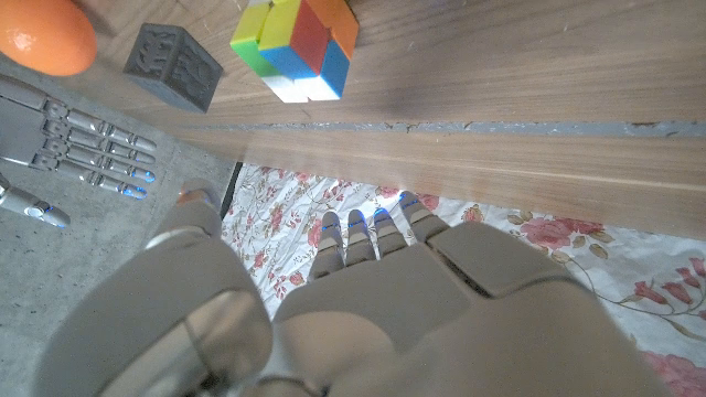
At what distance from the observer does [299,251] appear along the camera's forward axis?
670mm

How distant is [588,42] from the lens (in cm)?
12.8

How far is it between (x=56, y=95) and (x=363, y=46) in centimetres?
94.8

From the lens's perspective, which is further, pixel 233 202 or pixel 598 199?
pixel 233 202

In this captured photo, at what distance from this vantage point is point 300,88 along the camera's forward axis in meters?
0.161

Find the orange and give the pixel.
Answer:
(44, 34)

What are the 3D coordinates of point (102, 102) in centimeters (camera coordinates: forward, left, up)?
(67.5, 67.0, 25.7)

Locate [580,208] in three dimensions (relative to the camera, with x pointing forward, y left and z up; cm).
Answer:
(33.2, -31.4, -0.6)

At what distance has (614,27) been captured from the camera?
0.118 m

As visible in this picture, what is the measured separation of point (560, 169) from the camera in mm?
253

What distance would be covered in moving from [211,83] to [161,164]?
74.9 centimetres

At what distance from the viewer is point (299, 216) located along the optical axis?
705 millimetres

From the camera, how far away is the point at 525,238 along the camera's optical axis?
1.298 feet

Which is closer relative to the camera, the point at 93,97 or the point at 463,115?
the point at 463,115

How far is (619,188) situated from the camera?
0.251 meters

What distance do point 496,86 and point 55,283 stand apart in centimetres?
109.6

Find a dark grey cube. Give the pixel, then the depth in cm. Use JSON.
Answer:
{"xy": [171, 66], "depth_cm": 23.1}

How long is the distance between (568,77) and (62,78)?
0.934 m

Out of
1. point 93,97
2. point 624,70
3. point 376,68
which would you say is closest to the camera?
point 624,70
